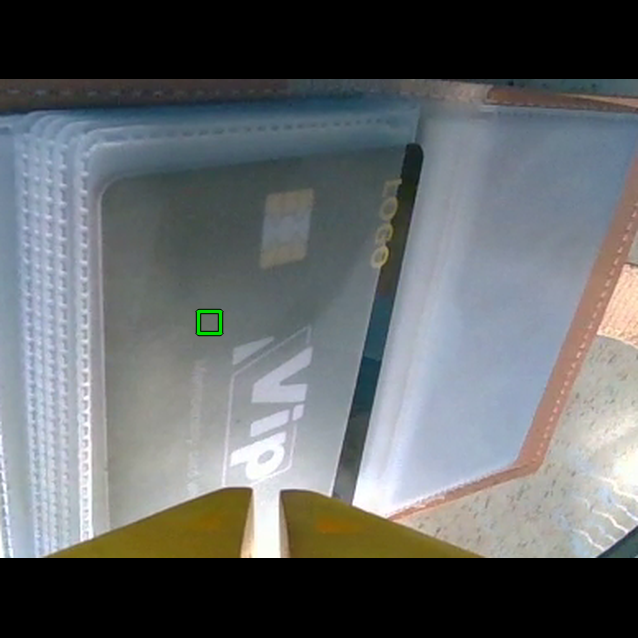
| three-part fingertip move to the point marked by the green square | left: 0.3 inches; up: 1.1 inches; forward: 0.4 inches |
